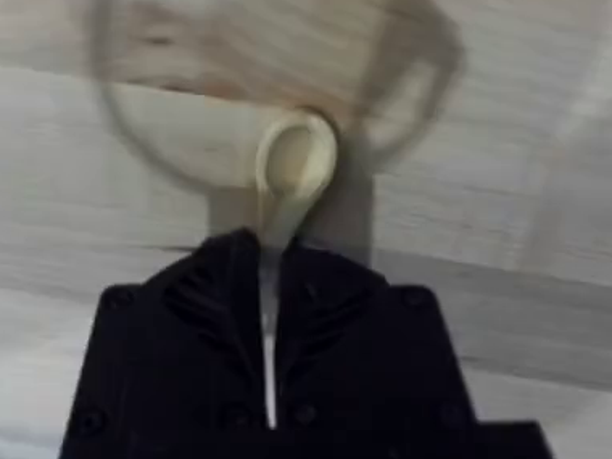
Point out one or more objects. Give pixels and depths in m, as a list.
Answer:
- pale spoon-ended utensil (293,169): 0.201 m

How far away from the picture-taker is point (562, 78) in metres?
0.180

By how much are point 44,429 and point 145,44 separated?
0.614ft

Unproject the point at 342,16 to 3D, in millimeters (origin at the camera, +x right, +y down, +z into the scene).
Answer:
(11, -63, 173)

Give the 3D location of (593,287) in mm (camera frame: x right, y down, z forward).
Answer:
(100, 20, 215)

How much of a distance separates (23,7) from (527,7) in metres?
0.151

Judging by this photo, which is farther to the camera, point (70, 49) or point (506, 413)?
point (506, 413)

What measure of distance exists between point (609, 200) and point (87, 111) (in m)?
0.174

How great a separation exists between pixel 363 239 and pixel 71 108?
0.109 metres

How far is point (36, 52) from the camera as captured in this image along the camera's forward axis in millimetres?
182

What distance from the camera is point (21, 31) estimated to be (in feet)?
0.586

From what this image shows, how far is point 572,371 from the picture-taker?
23.3 cm

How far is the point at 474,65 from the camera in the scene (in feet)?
0.587

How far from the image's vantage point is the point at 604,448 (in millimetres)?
250

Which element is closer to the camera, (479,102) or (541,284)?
(479,102)

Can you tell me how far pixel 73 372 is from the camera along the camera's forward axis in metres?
0.248

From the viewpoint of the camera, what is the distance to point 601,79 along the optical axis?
0.180 meters

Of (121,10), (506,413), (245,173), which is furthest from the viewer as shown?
(506,413)
